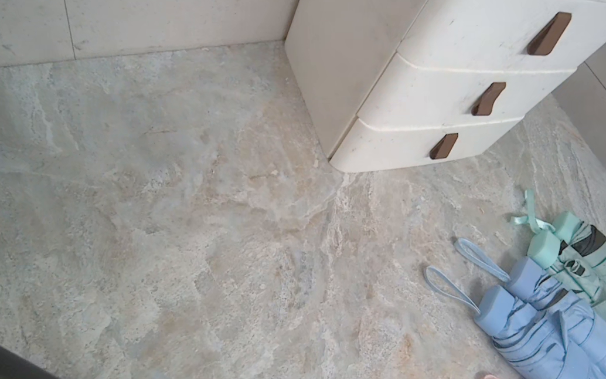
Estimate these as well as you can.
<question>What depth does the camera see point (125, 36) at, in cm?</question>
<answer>41.6 centimetres.</answer>
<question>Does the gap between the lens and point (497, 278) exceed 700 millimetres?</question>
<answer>Nope.</answer>
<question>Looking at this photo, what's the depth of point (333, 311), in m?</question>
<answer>0.375 metres.</answer>
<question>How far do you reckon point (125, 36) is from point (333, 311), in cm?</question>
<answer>33.1 centimetres.</answer>
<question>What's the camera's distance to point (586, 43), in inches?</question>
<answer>15.6 inches.</answer>
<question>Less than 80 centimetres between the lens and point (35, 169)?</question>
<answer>Yep.</answer>
